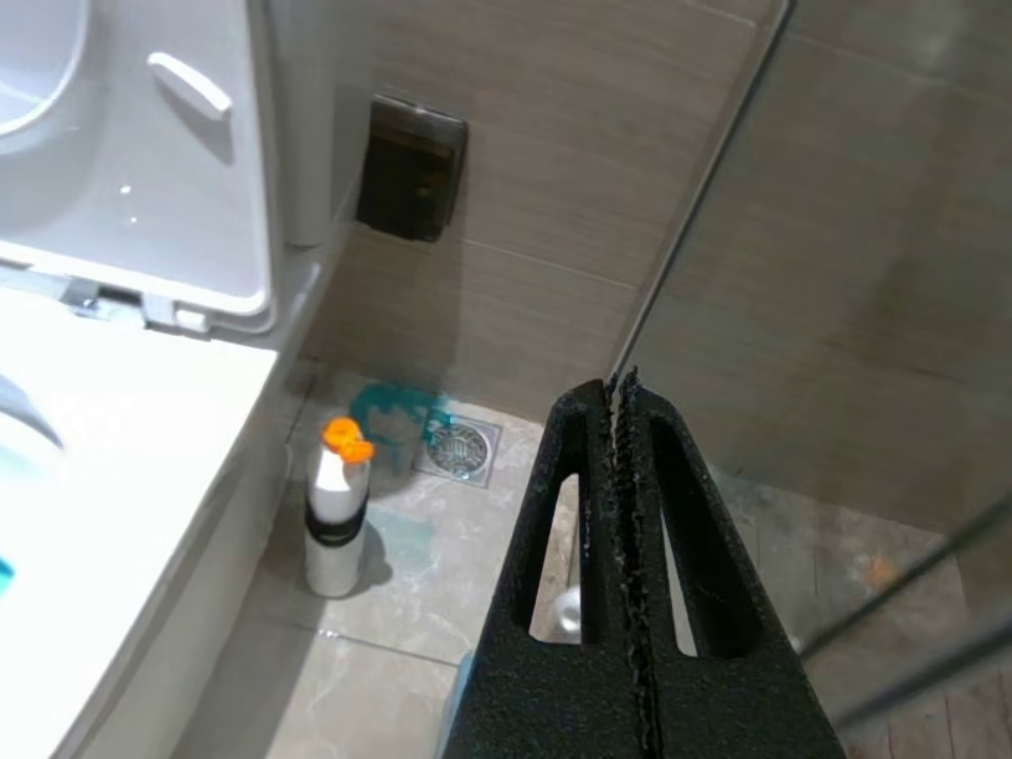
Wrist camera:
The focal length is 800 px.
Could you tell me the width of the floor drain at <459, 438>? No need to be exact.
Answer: About 4 inches.
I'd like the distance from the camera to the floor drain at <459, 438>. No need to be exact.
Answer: About 42 inches.
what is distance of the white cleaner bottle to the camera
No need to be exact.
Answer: About 28 inches.
